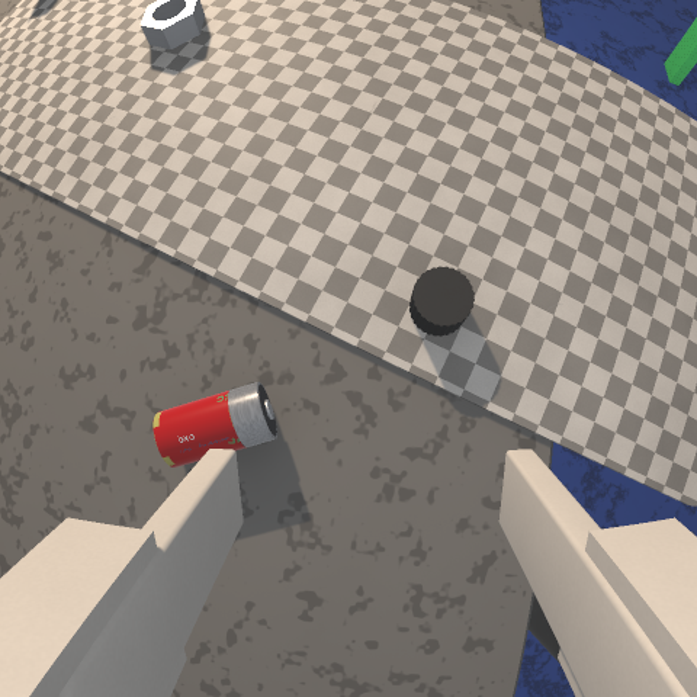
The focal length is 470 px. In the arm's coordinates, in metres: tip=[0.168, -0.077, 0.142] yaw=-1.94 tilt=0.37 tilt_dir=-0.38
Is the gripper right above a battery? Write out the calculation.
Battery: at (215, 424)
Going straight down, the gripper lands at: (370, 471)
Error right in the image ≈ -0.064 m
Error up in the image ≈ 0.018 m
Image right, in the arm's axes = (cos(yaw), sin(yaw)) = (cos(-1.94), sin(-1.94)) = (-0.361, -0.933)
Image up, in the arm's axes = (-sin(yaw), cos(yaw)) = (0.933, -0.361)
Move = error right * image right + error up * image up = -0.064 * (-0.361, -0.933) + 0.018 * (0.933, -0.361) = (0.040, 0.053) m
New position = tip + move = (0.168, -0.077) + (0.040, 0.053) = (0.208, -0.024) m
Length of the move = sqrt(0.040^2 + 0.053^2) = 0.066 m
Lined up (within 0.02 m)? 0.066 >= 0.02, so no
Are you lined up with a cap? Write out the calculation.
Cap: at (440, 301)
Going straight down, the gripper lands at: (370, 471)
Error right in the image ≈ 0.030 m
Error up in the image ≈ 0.073 m
Image right, in the arm's axes = (cos(yaw), sin(yaw)) = (cos(-1.94), sin(-1.94)) = (-0.361, -0.933)
Image up, in the arm's axes = (-sin(yaw), cos(yaw)) = (0.933, -0.361)
Move = error right * image right + error up * image up = 0.030 * (-0.361, -0.933) + 0.073 * (0.933, -0.361) = (0.057, -0.054) m
New position = tip + move = (0.168, -0.077) + (0.057, -0.054) = (0.225, -0.131) m
Length of the move = sqrt(0.057^2 + (-0.054)^2) = 0.079 m
Lined up (within 0.02 m)? 0.079 >= 0.02, so no
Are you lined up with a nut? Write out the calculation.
Nut: at (174, 28)
Going straight down, the gripper lands at: (370, 471)
Error right in the image ≈ -0.131 m
Error up in the image ≈ 0.266 m
Image right, in the arm's axes = (cos(yaw), sin(yaw)) = (cos(-1.94), sin(-1.94)) = (-0.361, -0.933)
Image up, in the arm's axes = (-sin(yaw), cos(yaw)) = (0.933, -0.361)
Move = error right * image right + error up * image up = -0.131 * (-0.361, -0.933) + 0.266 * (0.933, -0.361) = (0.295, 0.026) m
New position = tip + move = (0.168, -0.077) + (0.295, 0.026) = (0.463, -0.051) m
Length of the move = sqrt(0.295^2 + 0.026^2) = 0.296 m
Lined up (within 0.02 m)? 0.296 >= 0.02, so no
